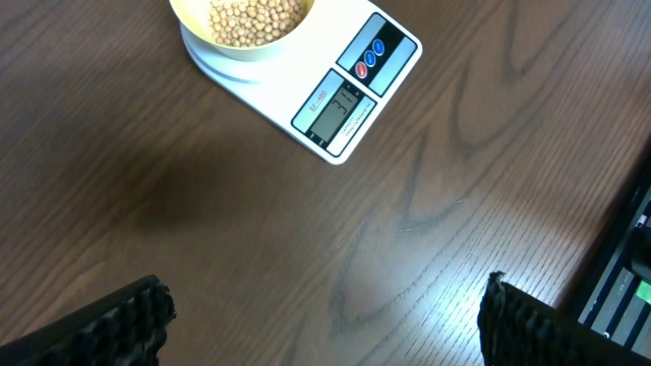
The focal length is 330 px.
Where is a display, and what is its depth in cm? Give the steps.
Pixel: (344, 101)
Opposite edges: (319, 135), (350, 93)
Span in the image = sqrt((350 - 319)^2 + (135 - 93)^2) = 52 px
Physical span: about 5.1 cm
Distance = focal length * physical span / span in the image = 330 * 5.1 / 52 = 32.4 cm
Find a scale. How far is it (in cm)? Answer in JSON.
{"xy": [321, 87], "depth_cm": 31.0}
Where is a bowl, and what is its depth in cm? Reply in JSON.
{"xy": [270, 49], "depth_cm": 25.8}
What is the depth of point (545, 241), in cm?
32.2
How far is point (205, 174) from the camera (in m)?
0.32
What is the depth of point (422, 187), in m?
0.32
